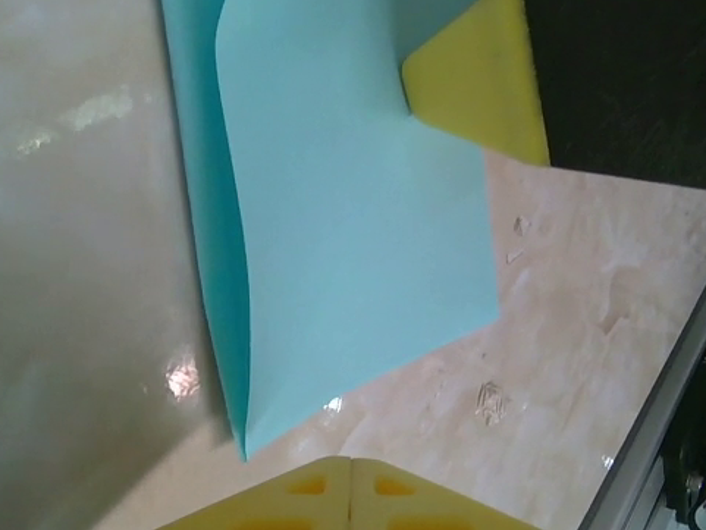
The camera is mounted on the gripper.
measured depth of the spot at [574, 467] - 236 millimeters
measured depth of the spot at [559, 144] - 106 millimeters
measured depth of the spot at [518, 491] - 202 millimeters
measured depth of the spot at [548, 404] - 213 millimeters
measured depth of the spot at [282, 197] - 115 millimeters
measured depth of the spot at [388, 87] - 135 millimeters
